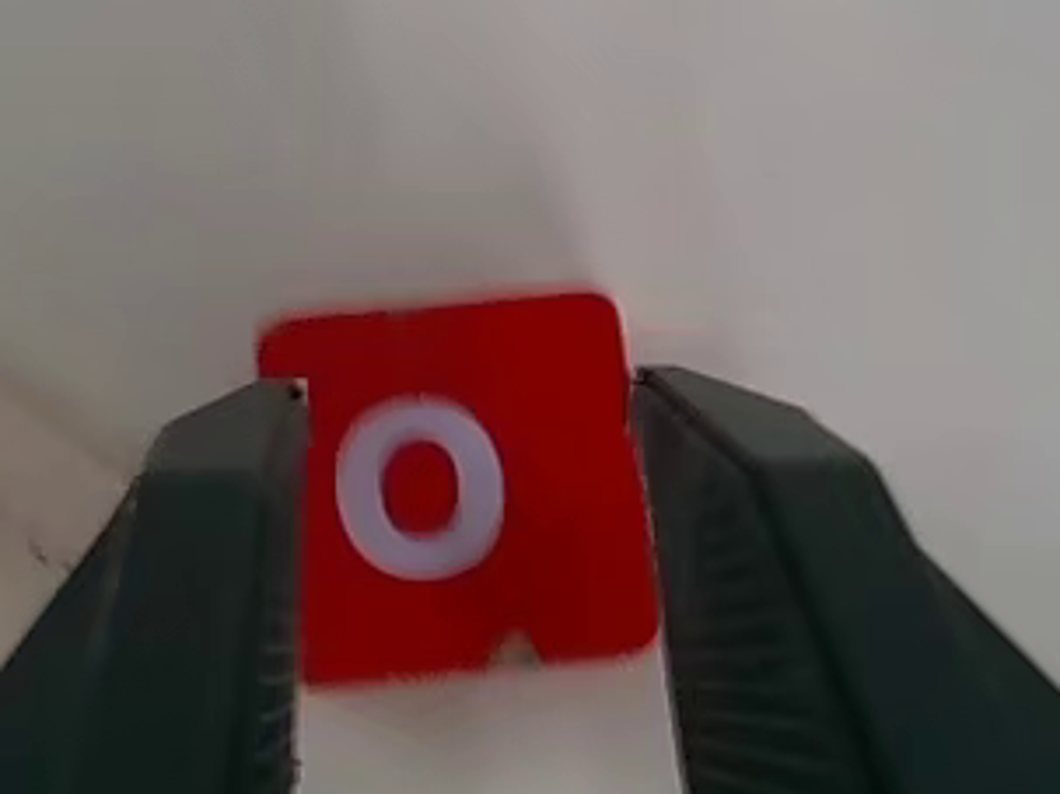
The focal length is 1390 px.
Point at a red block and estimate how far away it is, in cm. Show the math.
Position in the image: (470, 484)
Edge pixels: (440, 310), (477, 665)
Apparent span = sqrt((477 - 440)^2 + (665 - 310)^2) = 357 px
Real span ≈ 3.0 cm
Depth = focal length * real span / apparent span = 1390 * 3.0 / 357 = 11.7 cm
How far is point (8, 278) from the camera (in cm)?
13.7
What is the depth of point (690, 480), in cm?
8.6
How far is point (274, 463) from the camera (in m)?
0.079
